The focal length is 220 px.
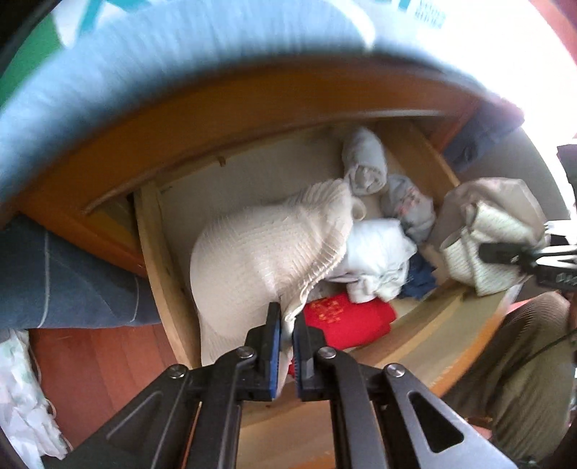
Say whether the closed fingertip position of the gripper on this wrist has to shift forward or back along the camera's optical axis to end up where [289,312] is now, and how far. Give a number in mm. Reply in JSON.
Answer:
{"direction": "back", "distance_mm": 25}

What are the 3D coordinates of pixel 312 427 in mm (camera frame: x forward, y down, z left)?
(122, 132, -21)

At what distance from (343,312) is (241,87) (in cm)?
20.7

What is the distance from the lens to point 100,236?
105 millimetres

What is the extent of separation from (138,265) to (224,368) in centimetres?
14.4

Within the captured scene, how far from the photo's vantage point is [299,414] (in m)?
0.14

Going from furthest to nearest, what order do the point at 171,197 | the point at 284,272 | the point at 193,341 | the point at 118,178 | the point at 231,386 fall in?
the point at 171,197
the point at 193,341
the point at 284,272
the point at 118,178
the point at 231,386

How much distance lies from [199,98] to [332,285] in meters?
0.20

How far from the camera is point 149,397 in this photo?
0.05 m

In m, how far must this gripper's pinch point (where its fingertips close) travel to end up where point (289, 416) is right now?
0.10

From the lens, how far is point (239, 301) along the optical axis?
12.1 centimetres

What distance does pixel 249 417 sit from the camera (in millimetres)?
152

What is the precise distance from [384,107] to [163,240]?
0.725 feet

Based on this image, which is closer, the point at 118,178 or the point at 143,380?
the point at 118,178

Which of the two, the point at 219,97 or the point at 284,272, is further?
the point at 284,272

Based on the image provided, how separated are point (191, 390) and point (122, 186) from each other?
3.78 inches

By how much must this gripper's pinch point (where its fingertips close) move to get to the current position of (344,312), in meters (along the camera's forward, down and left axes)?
(0.081, 0.030, -0.060)

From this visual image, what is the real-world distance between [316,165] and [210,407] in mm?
275

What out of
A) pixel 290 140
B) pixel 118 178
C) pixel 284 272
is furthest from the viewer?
pixel 290 140

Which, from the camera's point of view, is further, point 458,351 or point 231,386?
point 458,351

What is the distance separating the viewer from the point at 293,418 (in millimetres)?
140

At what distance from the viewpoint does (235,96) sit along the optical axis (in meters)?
0.07

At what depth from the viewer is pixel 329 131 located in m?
0.28

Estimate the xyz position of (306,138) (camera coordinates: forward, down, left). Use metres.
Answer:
(0.276, -0.149, -0.029)

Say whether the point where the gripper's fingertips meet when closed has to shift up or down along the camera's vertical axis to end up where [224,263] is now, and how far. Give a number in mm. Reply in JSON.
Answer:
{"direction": "up", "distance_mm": 25}

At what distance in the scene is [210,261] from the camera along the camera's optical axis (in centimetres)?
13.0

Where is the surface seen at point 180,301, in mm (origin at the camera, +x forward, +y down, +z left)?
(174, 46, 90)
